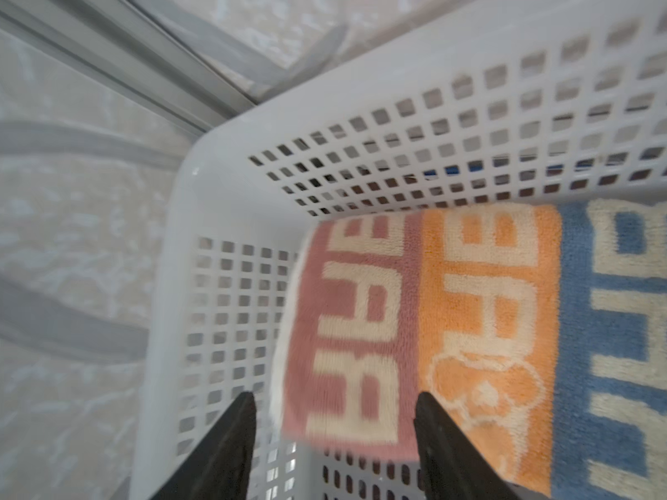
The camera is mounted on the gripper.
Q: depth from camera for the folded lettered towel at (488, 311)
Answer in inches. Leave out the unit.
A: 5.5
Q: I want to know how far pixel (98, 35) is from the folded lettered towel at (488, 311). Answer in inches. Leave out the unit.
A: 9.0
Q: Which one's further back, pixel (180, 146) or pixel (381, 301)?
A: pixel (180, 146)
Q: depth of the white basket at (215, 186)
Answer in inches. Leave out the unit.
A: 6.5
